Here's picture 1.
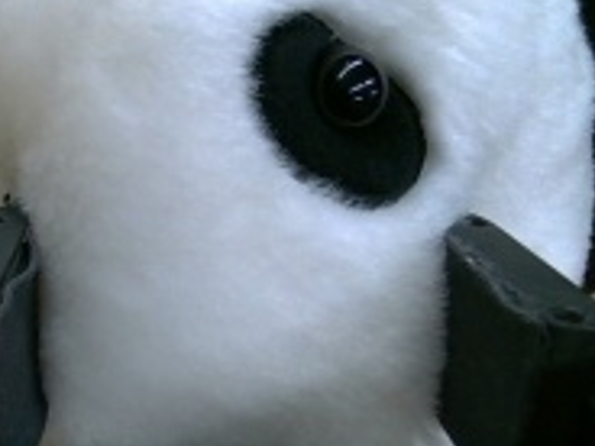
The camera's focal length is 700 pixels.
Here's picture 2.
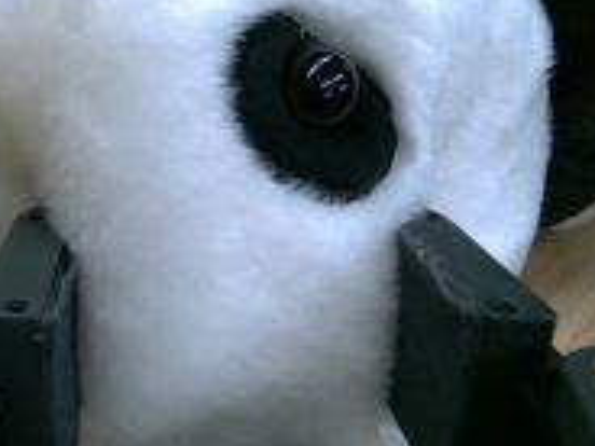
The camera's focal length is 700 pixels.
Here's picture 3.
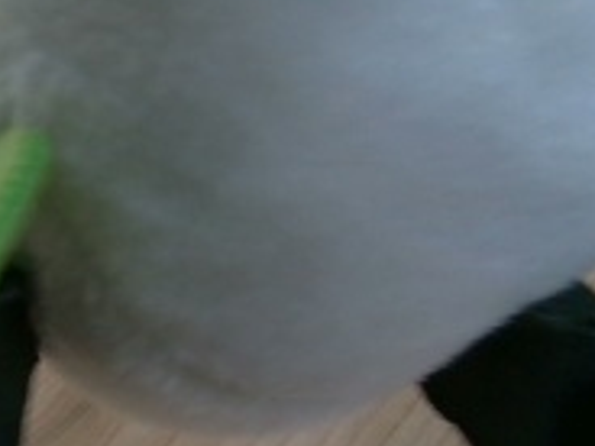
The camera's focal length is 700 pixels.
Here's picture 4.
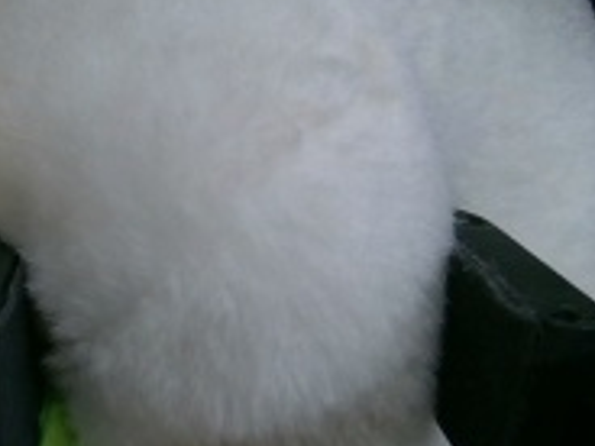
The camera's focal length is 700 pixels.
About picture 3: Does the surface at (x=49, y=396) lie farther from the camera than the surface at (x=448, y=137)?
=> yep
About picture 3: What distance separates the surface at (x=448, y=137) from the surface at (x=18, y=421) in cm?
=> 6.0 cm
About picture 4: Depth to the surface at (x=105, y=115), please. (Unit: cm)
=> 8.9 cm
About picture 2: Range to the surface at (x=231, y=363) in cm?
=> 8.7 cm
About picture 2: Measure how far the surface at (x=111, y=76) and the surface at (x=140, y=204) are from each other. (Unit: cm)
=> 1.7 cm
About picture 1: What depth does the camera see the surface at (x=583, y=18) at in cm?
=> 11.8 cm
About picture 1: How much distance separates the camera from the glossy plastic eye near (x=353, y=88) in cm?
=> 9.9 cm
